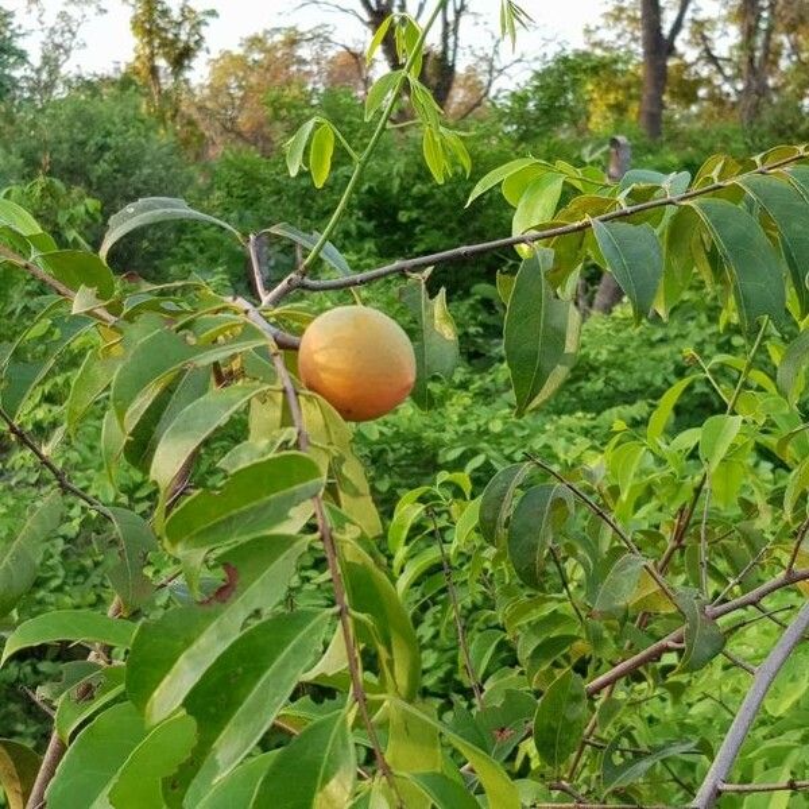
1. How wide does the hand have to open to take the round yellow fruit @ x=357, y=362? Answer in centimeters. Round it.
4 cm
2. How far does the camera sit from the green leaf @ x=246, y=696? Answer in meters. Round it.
0.57 m
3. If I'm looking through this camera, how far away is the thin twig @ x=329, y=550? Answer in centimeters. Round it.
59 cm
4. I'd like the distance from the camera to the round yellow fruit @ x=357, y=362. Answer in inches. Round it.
26 in
